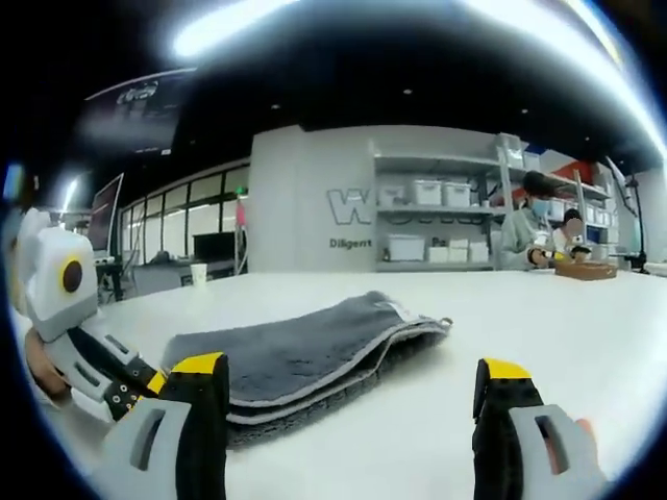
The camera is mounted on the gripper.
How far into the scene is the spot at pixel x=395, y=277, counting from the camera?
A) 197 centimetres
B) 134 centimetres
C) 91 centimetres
C
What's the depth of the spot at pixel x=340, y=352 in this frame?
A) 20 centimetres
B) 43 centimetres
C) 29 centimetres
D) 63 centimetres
A
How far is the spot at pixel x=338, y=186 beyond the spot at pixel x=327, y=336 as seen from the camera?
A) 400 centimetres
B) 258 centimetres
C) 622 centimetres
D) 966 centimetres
B
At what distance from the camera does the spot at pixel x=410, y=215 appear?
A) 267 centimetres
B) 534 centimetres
A
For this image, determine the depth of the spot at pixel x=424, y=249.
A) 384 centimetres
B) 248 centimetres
B
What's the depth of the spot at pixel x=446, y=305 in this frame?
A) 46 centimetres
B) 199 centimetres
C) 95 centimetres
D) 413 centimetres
A
